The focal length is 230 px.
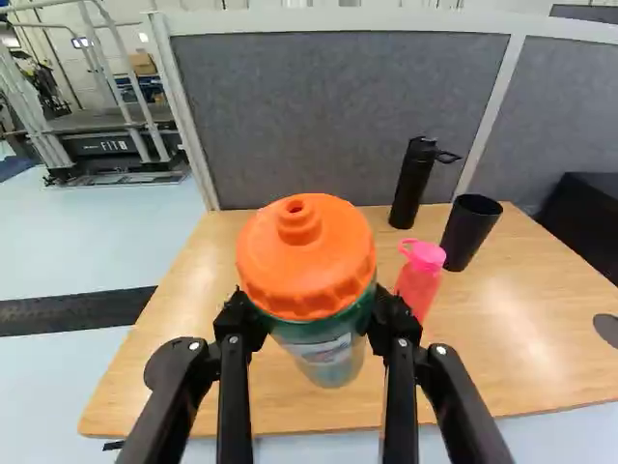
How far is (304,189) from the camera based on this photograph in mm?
771

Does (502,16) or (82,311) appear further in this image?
(82,311)

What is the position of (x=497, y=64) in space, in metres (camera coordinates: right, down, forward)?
(0.468, -0.459, 0.579)

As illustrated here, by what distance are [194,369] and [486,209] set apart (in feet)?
1.939

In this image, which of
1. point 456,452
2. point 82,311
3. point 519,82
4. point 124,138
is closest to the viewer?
point 456,452

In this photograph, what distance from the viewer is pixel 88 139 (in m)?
2.168

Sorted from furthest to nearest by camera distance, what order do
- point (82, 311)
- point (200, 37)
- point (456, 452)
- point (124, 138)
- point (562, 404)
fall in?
1. point (124, 138)
2. point (82, 311)
3. point (200, 37)
4. point (562, 404)
5. point (456, 452)

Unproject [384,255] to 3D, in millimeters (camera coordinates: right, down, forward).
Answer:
(174, 38, 595)

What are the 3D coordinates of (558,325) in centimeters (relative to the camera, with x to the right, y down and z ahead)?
(46.5, 16.3, 42.9)

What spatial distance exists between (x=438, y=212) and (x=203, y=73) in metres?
0.777

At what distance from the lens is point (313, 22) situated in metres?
0.509

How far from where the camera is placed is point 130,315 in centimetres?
119.5

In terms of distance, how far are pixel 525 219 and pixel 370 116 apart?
588 millimetres

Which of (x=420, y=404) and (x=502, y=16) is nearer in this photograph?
(x=420, y=404)

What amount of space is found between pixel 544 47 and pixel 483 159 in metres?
0.297

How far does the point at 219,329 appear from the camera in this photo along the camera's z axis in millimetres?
121

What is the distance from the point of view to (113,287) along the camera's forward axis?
134.0 cm

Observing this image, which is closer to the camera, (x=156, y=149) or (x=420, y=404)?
(x=420, y=404)

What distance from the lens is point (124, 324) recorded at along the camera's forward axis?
1154 millimetres

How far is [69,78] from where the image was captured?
450.6 cm

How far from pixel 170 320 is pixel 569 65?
115.3 centimetres

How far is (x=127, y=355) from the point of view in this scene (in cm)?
38.3

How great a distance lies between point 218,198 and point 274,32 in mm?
477
